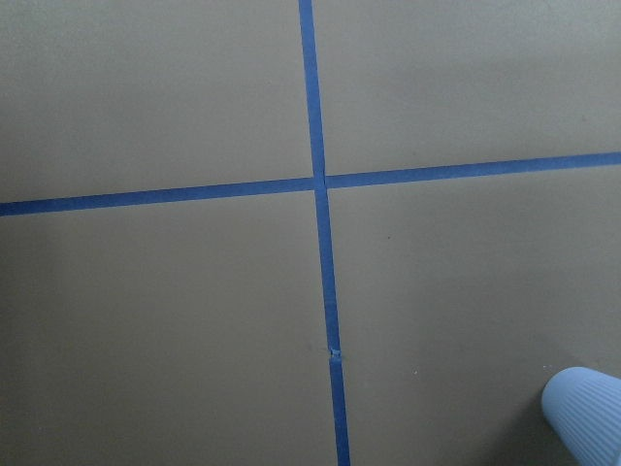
If you measured straight from the spot at pixel [184, 181] to the spot at pixel [258, 54] with a ruler, what would you get (centimetres)? Reply in plain English. The vector from the spot at pixel [184, 181] to the spot at pixel [258, 54] has a length of 10.9 centimetres.
In this picture, how far from the camera is the spot at pixel [247, 123] (centimetres)? Reply in plain English. In camera coordinates, the spot at pixel [247, 123] has a depth of 33.9 centimetres.
Distance of the spot at pixel [562, 160] from the lens (centimetres)? Reply in plain English. In camera coordinates, the spot at pixel [562, 160] has a depth of 34.3 centimetres.
Please compute the straight-line distance between the spot at pixel [562, 160] and the spot at pixel [183, 99]. In centimetres, please. Reply in plain English. The spot at pixel [562, 160] and the spot at pixel [183, 99] are 29.0 centimetres apart.
Range to the spot at pixel [183, 99] (centimetres)? Reply in plain English. In this image, the depth of the spot at pixel [183, 99] is roughly 33.8 centimetres.
